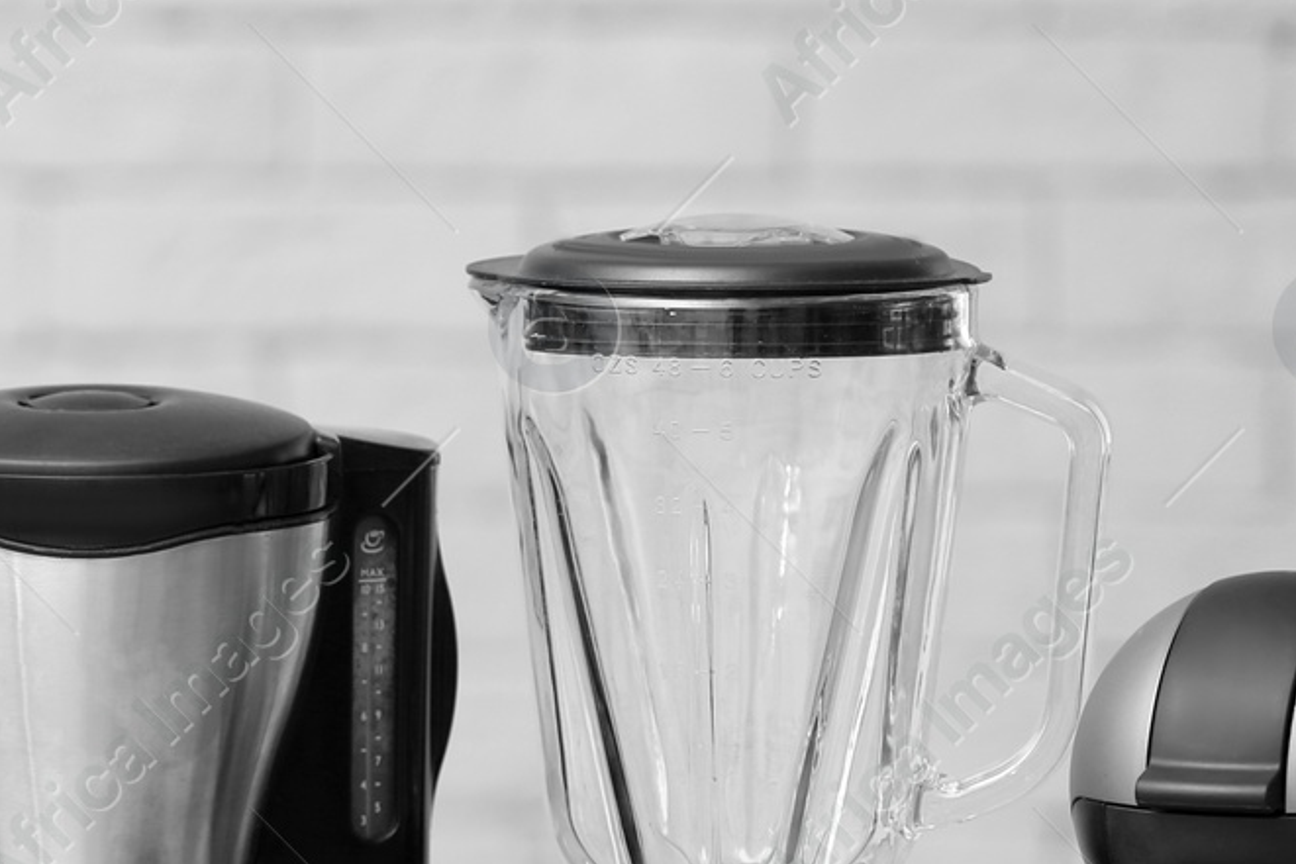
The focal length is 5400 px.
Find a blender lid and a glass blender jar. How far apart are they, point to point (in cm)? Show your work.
Blender lid: at (726, 257), depth ≈ 155.9 cm
Glass blender jar: at (753, 555), depth ≈ 164.4 cm
Difference across the image ≈ 8.5 cm
Depth difference = 164.4 - 155.9 = 8.5 cm
Straight-line distance = sqrt(difference across the image^2 + depth difference^2) = sqrt(8.5^2 + 8.5^2) = 12.0 cm
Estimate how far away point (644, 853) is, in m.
1.666
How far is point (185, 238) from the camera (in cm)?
197.6
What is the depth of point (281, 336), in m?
1.980
